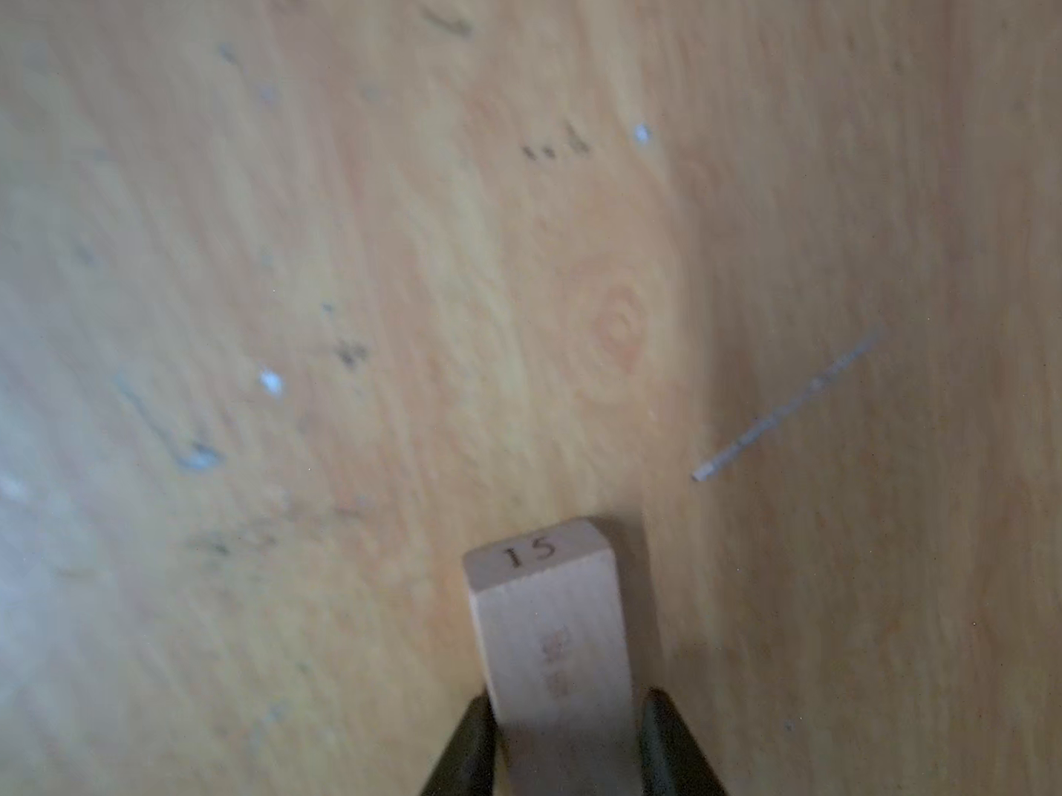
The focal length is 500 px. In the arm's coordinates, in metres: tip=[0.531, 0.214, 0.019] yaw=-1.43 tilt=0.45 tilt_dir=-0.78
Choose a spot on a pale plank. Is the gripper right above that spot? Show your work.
Pale plank: at (546, 610)
Going straight down, the gripper lands at: (553, 720)
Error right in the picture ≈ -0.004 m
Error up in the picture ≈ 0.026 m
Picture right, in the arm's axes = (cos(yaw), sin(yaw)) = (cos(-1.43), sin(-1.43)) = (0.140, -0.990)
Picture up, in the arm's axes = (-sin(yaw), cos(yaw)) = (0.990, 0.140)
Move = error right · picture right + error up · picture up = -0.004 · (0.140, -0.990) + 0.026 · (0.990, 0.140) = (0.025, 0.008) m
Goal = tip + move = (0.531, 0.214) + (0.025, 0.008) = (0.556, 0.222) m
Distance to move = √(0.025² + 0.008²) = 0.026 m
Lined up (within 0.02 m)? 0.026 ≥ 0.02, so no
